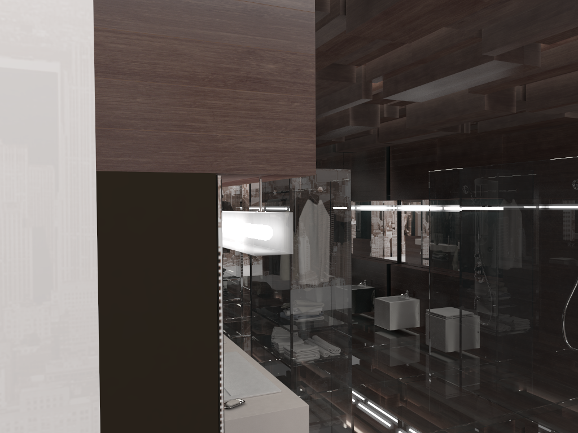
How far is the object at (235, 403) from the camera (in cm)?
215.3
